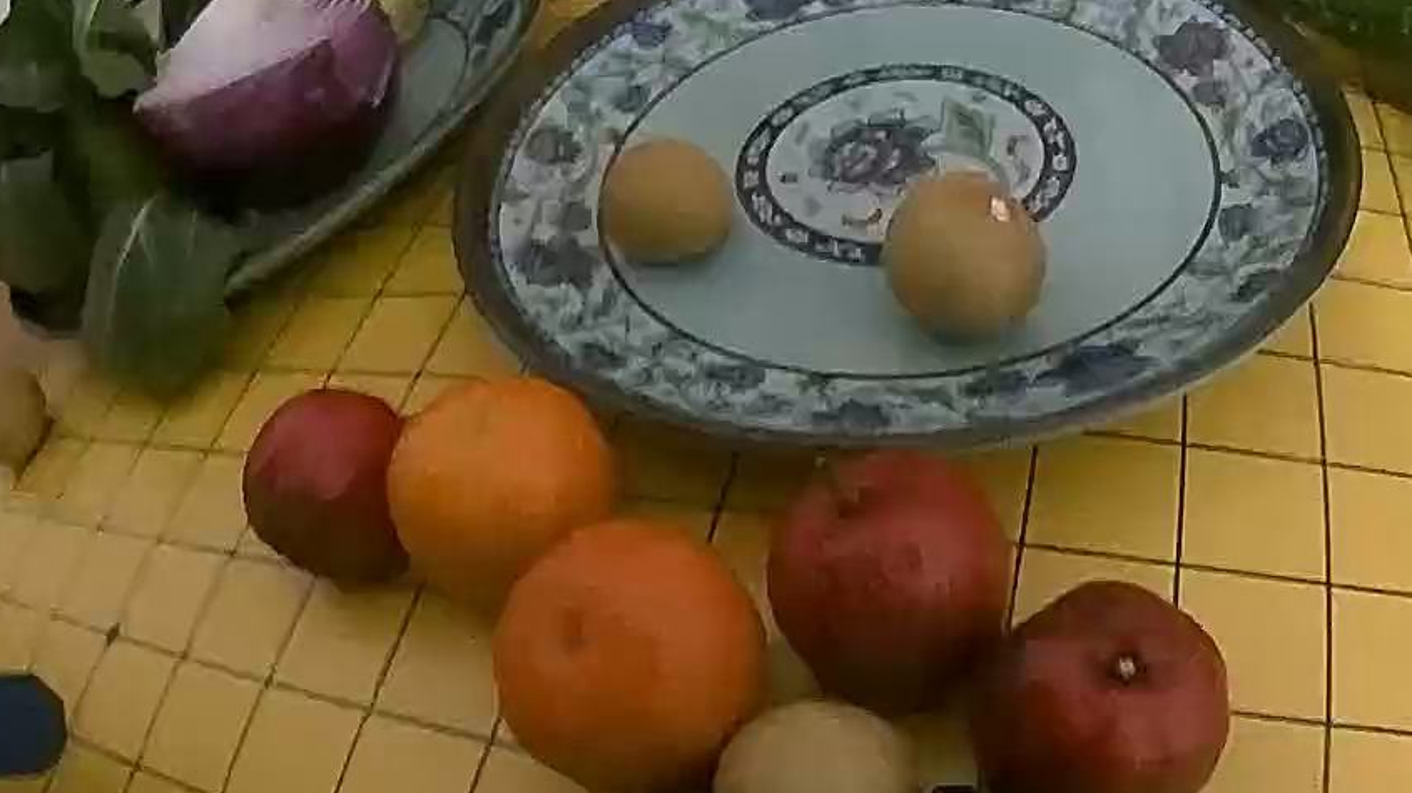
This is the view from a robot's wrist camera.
true distance the round orange at (x=630, y=643) to the large blue-and-white patterned plate at (x=1178, y=154): 0.144 m
deeper object, the round orange at (x=630, y=643) vs the large blue-and-white patterned plate at (x=1178, y=154): the large blue-and-white patterned plate
width of the round orange at (x=630, y=643): 0.032 m
